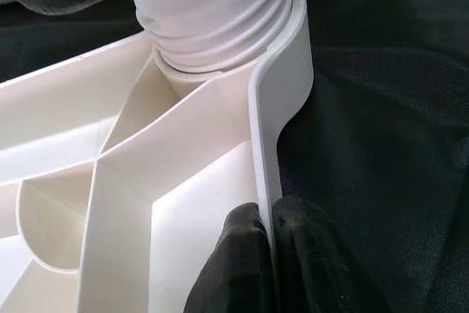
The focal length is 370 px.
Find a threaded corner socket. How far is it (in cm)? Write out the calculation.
Location: (219, 31)
Edge pixels: (142, 26), (273, 26)
Apparent size = 273 - 142 = 131 px
Actual size ≈ 4.3 cm
Distance from the camera = focal length · actual size / apparent size = 370 · 4.3 / 131 = 12.1 cm
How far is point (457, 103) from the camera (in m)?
0.139
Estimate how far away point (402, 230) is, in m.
0.120
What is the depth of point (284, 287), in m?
0.071
